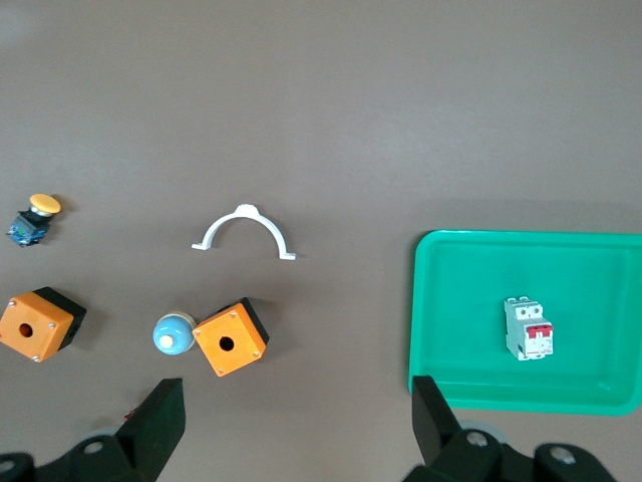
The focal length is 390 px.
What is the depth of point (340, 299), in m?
0.583
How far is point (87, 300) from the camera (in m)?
0.612
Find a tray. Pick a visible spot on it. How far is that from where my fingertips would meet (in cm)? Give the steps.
Where the fingertips would meet: at (297, 384), depth ≈ 16.4 cm
Tray: at (585, 276), depth ≈ 55.1 cm
Forward = object depth - fingertip depth = 55.1 - 16.4 = 38.7 cm
Right of the fingertips ≈ 38.6 cm
Down from the fingertips ≈ -1.1 cm
Straight-line distance = √(forward² + right² + down²) = √(38.7² + 38.6² + (-1.1)²) = 54.7 cm
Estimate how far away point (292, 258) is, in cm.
56.1
